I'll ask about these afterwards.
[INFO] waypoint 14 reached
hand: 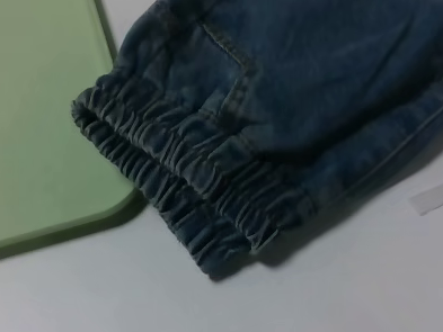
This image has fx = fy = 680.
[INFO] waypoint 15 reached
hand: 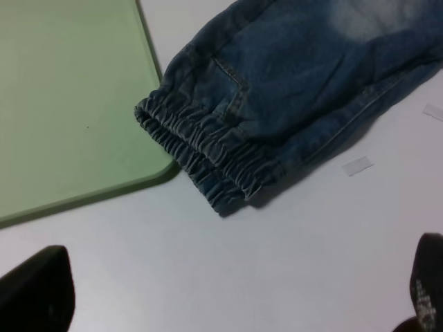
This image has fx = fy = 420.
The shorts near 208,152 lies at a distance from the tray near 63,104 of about 19.1 centimetres.
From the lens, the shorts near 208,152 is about 36.0 centimetres away.
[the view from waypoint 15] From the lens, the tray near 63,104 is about 45.1 centimetres away.
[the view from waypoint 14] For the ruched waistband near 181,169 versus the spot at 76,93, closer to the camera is the ruched waistband near 181,169.
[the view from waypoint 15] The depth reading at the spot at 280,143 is 38.9 centimetres.
